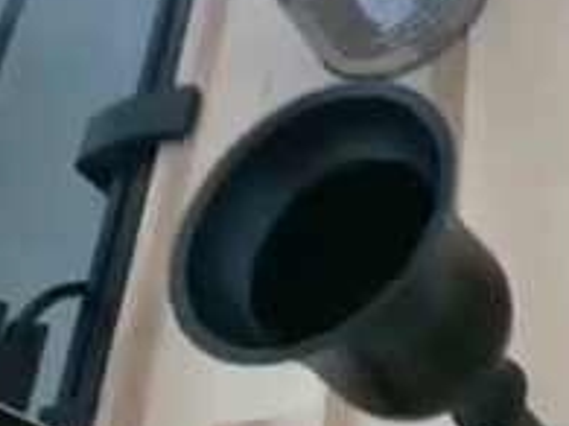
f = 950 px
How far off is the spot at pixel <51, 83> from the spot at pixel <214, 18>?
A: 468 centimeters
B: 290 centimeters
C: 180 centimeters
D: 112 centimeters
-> C
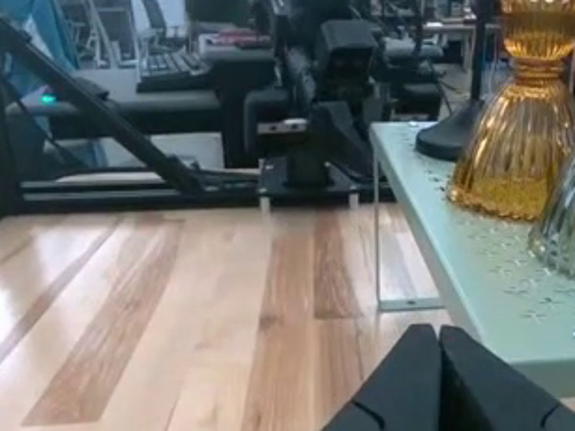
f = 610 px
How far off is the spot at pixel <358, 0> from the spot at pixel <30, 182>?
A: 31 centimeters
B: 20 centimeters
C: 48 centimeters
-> C
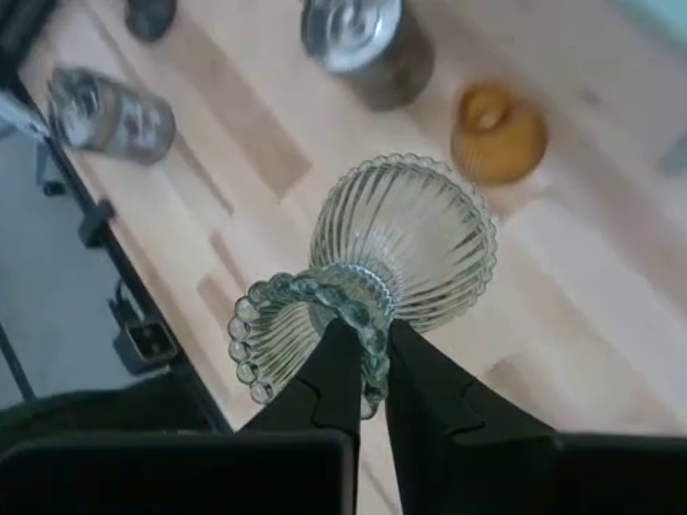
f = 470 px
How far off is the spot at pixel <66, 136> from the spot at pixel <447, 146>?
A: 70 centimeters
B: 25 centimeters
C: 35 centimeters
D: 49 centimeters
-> C
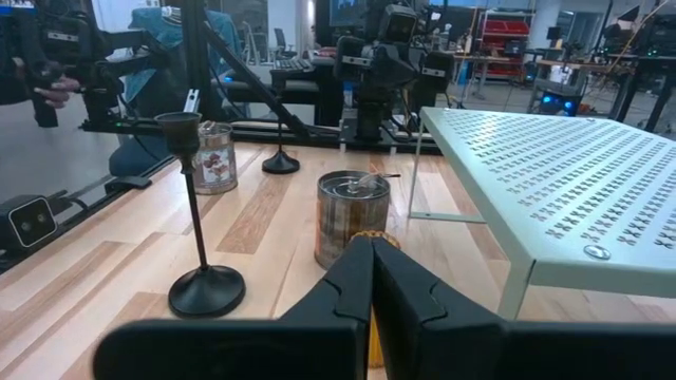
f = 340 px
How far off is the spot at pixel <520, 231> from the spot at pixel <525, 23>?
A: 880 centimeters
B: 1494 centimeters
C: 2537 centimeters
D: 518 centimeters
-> D
